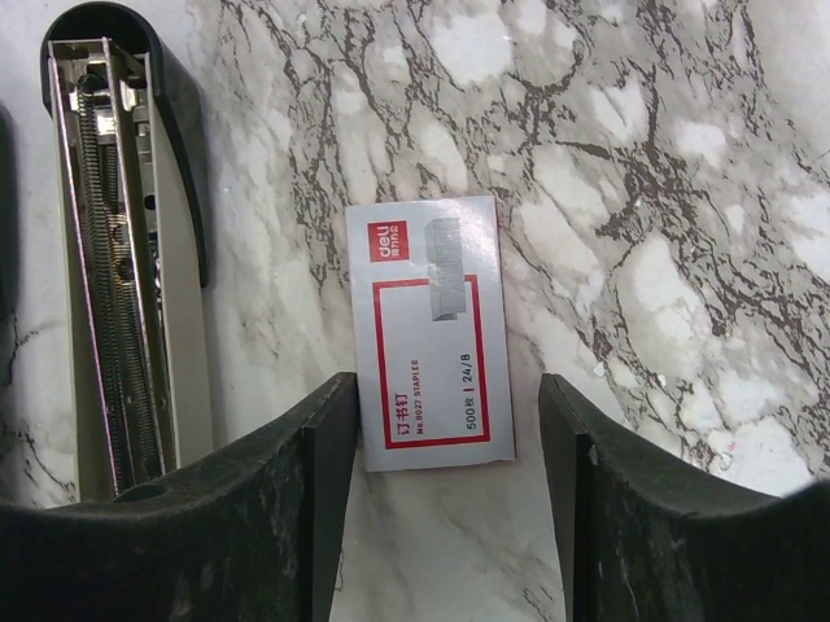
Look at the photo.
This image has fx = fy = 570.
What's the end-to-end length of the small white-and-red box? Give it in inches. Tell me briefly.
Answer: Somewhere around 2.8 inches.
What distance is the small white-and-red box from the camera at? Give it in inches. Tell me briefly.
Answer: Approximately 6.0 inches.
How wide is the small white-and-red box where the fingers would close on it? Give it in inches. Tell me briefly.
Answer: About 1.6 inches.
